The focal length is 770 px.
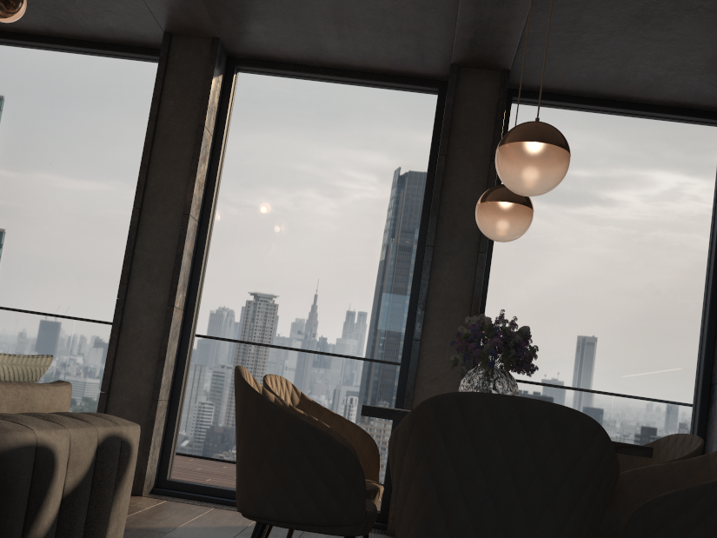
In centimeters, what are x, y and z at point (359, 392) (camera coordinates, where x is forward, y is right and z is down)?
(501, 1, 81)

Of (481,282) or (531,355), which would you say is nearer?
(531,355)

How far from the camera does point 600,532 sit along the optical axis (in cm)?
246

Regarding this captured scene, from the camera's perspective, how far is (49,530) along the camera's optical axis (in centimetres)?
211

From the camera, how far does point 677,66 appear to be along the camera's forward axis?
184 inches

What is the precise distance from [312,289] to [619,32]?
2.41 metres

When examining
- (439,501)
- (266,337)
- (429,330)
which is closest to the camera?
(439,501)

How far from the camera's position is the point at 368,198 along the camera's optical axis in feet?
17.2

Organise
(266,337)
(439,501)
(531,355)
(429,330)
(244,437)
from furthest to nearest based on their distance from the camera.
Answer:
(266,337) > (429,330) > (531,355) > (244,437) > (439,501)

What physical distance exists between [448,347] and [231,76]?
7.88 ft

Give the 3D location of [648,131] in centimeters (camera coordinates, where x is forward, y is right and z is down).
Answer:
(521, 194, -91)

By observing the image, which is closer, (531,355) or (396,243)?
(531,355)

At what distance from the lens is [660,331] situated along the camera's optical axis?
497 centimetres

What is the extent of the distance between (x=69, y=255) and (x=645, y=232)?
153 inches

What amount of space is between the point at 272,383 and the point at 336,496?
3.04ft

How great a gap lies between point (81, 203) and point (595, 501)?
4545 mm

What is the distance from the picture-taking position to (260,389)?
8.60 ft

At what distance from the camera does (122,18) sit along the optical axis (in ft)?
16.8

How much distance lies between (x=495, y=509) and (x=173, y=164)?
13.1 feet

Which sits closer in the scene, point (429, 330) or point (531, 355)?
point (531, 355)

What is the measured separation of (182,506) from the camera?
4.54m

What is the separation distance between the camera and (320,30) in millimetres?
4882

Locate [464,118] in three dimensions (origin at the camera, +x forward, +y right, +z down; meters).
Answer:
(5.02, 0.68, -0.96)
